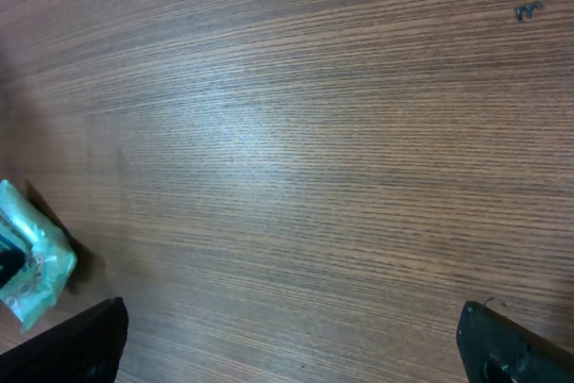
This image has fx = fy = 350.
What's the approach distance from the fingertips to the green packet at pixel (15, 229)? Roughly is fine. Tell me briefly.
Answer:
19 centimeters more.
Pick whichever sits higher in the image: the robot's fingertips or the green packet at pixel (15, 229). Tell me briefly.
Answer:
The green packet at pixel (15, 229) is higher in the image.
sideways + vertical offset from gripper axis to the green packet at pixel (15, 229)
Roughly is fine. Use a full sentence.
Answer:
The gripper should go 25 centimeters to the left and 9 centimeters down.
